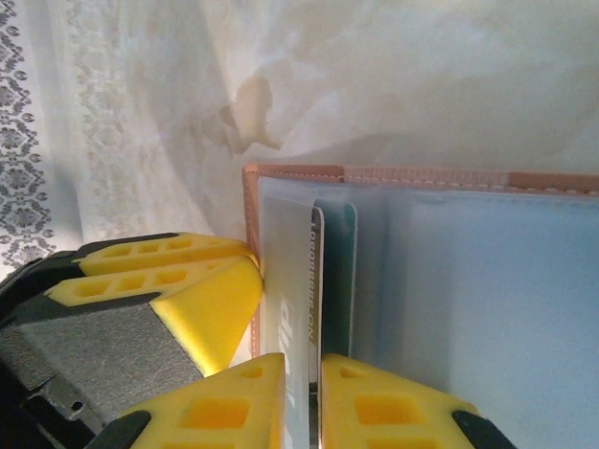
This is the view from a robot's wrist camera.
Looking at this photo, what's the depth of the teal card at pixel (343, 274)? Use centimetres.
9.7
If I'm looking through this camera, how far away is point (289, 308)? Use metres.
0.111
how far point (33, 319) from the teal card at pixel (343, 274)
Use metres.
0.085
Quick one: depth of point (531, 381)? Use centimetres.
6.6
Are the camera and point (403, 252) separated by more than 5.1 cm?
yes
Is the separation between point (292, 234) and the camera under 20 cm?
yes
